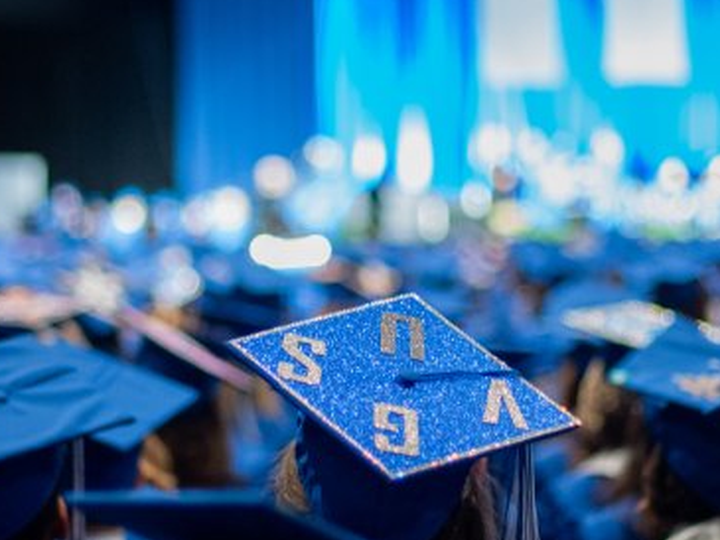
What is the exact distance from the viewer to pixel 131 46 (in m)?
19.5

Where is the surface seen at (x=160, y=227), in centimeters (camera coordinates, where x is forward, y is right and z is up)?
(1675, -183, 39)

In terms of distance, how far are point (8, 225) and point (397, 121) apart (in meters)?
4.41

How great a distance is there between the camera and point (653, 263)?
8979 mm

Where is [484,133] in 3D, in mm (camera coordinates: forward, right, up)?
(19437, 1317, 1454)

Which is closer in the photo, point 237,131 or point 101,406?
point 101,406

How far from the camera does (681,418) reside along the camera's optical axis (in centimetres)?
336

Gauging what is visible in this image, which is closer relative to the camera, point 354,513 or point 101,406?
point 354,513

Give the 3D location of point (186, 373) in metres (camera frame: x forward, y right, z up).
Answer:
(4.21, -0.40, -0.24)

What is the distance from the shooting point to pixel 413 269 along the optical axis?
10913 millimetres

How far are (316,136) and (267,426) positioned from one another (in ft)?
42.2

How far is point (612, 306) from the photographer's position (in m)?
4.96

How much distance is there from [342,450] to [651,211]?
1588 cm

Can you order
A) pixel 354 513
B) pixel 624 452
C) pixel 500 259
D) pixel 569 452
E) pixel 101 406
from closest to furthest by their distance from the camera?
pixel 354 513
pixel 101 406
pixel 624 452
pixel 569 452
pixel 500 259

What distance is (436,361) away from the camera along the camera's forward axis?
8.39 feet

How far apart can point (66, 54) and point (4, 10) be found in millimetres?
1254

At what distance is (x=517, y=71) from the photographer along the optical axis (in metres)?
19.9

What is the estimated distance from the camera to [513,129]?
777 inches

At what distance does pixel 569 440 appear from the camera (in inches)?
210

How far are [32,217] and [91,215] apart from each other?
0.80 metres

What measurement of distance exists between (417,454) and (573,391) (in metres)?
2.91

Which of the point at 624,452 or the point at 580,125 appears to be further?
the point at 580,125

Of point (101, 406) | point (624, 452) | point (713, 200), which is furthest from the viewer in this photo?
point (713, 200)
